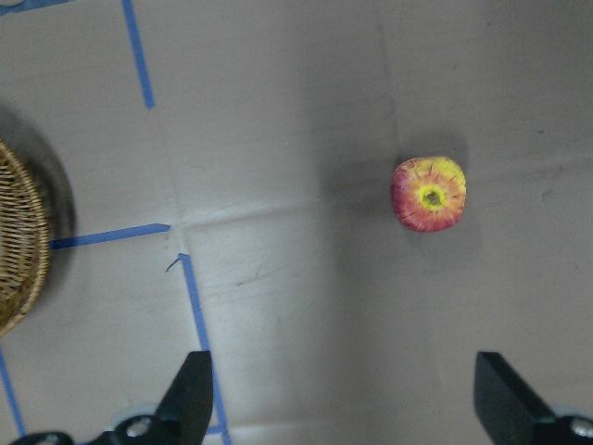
The camera sees pixel column 56, row 402 at a depth of 509 mm.
In this image, the depth of pixel column 43, row 143 is roughly 469 mm.
The distance between the lens and pixel column 521, row 349 is 465 mm.
